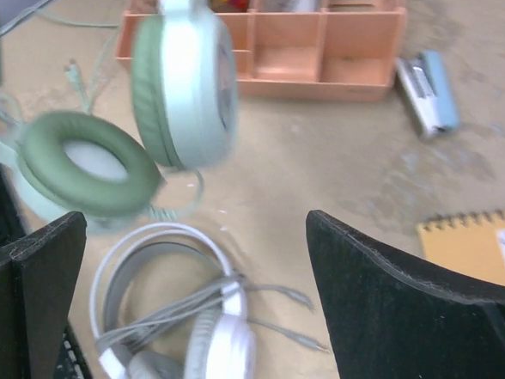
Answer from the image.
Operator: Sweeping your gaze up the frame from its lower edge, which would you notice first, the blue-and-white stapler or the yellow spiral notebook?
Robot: the yellow spiral notebook
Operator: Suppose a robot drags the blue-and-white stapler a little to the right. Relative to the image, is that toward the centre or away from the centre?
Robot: away from the centre
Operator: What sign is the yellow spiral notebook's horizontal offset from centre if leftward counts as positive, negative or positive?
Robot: negative
